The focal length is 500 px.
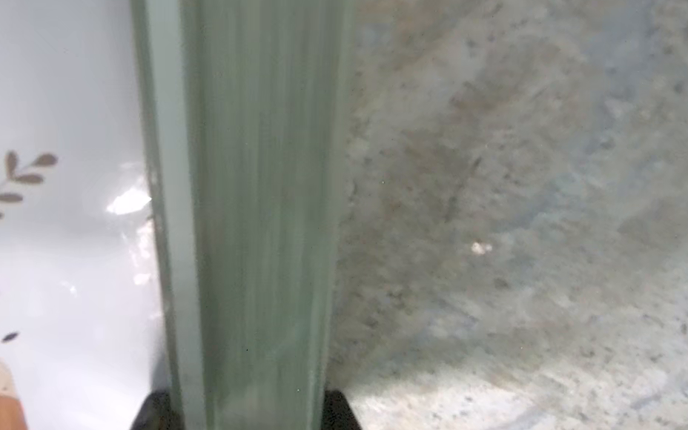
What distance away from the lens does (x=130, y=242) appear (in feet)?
0.255

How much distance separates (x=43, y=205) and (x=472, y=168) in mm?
66

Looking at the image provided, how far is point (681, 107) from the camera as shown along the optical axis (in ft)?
0.256

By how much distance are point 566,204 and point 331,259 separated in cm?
3.5

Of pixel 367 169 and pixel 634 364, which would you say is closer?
pixel 367 169

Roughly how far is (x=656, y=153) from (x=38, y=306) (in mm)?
100

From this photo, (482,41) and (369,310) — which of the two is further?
(369,310)

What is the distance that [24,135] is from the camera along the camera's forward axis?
6.5 cm

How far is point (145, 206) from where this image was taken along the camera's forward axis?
7.4cm

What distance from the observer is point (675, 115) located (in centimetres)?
7.8

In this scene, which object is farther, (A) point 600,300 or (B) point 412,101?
(A) point 600,300

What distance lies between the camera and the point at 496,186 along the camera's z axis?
8.2 cm

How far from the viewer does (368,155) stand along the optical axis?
77 millimetres

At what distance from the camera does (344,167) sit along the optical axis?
77mm

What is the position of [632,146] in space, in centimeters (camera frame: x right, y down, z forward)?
(3.9, -1.0, 8.0)

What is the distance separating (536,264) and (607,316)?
0.016 m

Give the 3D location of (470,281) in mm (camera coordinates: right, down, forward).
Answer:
(19, 9, 92)

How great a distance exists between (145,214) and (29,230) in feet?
0.067

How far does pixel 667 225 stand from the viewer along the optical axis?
0.290 ft

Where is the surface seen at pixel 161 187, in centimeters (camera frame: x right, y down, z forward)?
(-2.7, -0.4, 7.0)
